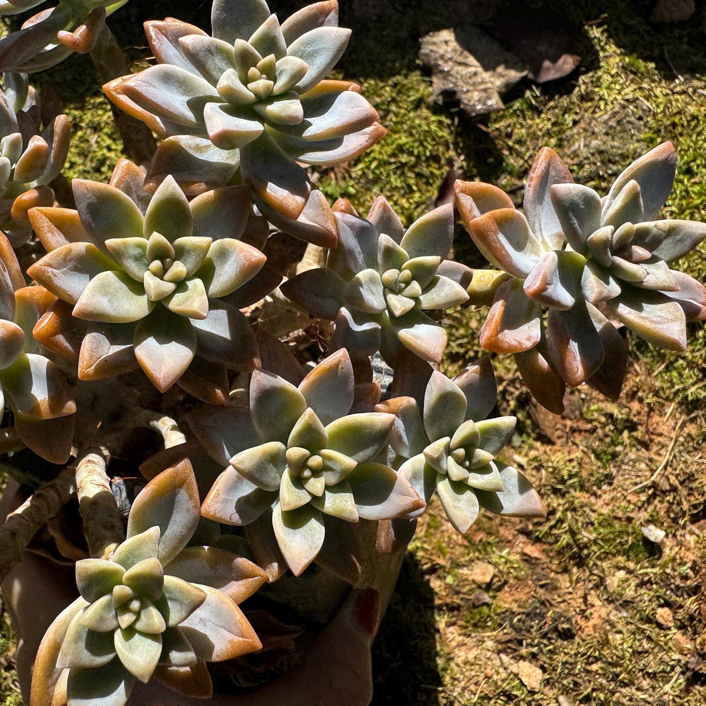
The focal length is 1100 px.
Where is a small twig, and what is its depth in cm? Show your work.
Pixel: (97, 504)
Endpoints: (89, 451), (106, 557)
Size in the image = √((106 - 89)² + (557 - 451)²) = 107 px
Real size ≈ 3.2 cm
Distance = focal length · real size / size in the image = 1100 · 3.2 / 107 = 32.9 cm
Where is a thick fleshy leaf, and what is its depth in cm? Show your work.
Pixel: (168, 509)
Endpoints: (160, 559), (181, 461)
Size in the image = √((181 - 160)² + (559 - 461)²) = 100 px
Real size ≈ 2.7 cm
Distance = focal length · real size / size in the image = 1100 · 2.7 / 100 = 29.7 cm
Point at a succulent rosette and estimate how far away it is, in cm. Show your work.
Pixel: (152, 281)
Endpoints: (32, 215), (254, 340)
Size in the image = √((254 - 32)² + (340 - 215)²) = 255 px
Real size ≈ 6.9 cm
Distance = focal length · real size / size in the image = 1100 · 6.9 / 255 = 29.8 cm
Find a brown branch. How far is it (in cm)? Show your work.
Pixel: (123, 121)
Endpoints: (100, 31), (144, 162)
Size in the image = √((144 - 100)² + (162 - 31)²) = 138 px
Real size ≈ 4.5 cm
Distance = focal length · real size / size in the image = 1100 · 4.5 / 138 = 35.9 cm
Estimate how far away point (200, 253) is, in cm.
29.6
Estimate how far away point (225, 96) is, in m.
0.300
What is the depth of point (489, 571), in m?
0.474
